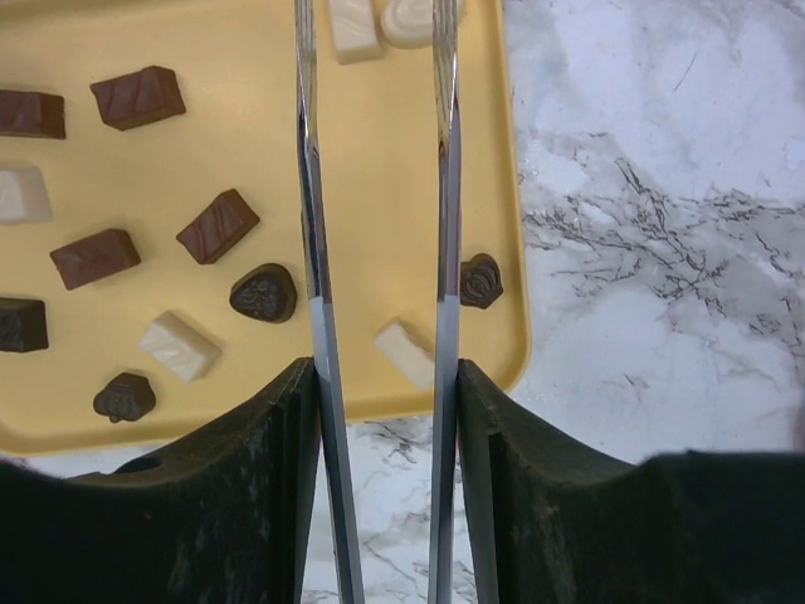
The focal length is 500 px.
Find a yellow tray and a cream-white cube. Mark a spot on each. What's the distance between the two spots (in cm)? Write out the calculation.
Yellow tray: at (146, 179), depth ~ 24.6 cm
Cream-white cube: at (171, 340), depth ~ 24.9 cm
Offset in the image plane ~ 8.2 cm
Depth offset = 24.9 - 24.6 = 0.3 cm
Total distance = sqrt(offset in the image plane**2 + depth offset**2) = sqrt(8.2**2 + 0.3**2) = 8.2 cm
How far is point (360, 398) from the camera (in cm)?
26.6
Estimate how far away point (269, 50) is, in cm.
23.1
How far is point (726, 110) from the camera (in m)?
0.23
